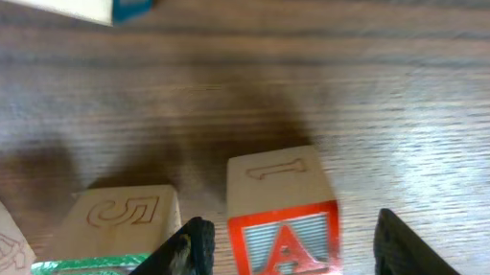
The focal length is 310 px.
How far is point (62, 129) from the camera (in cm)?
9.3
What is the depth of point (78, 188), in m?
0.10
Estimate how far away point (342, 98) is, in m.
0.10
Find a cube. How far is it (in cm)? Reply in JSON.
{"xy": [122, 219], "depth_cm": 9.0}
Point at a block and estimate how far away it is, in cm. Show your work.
Position in the image: (284, 229)
Edge pixels: (228, 228), (338, 210)
Apparent span = √((338 - 228)² + (228 - 210)²) = 111 px
Physical span ≈ 2.9 cm
Distance = focal length · physical span / apparent span = 310 · 2.9 / 111 = 8.1 cm
